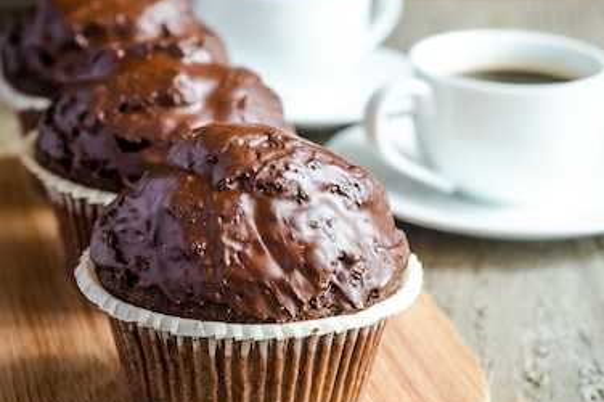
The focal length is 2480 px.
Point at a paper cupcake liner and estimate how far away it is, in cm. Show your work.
Location: (246, 369)
Edges: (124, 369), (368, 372)
Span in pixels = √((368 − 124)² + (372 − 369)²) = 244 px
True span ≈ 6.4 cm
Depth = focal length × true span ÷ span in pixels = 2480 × 6.4 ÷ 244 = 65.0 cm
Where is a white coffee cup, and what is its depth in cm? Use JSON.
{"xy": [497, 113], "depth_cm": 78.6}
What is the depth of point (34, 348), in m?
0.708
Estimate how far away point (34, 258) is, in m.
0.777
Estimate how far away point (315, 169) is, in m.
0.653
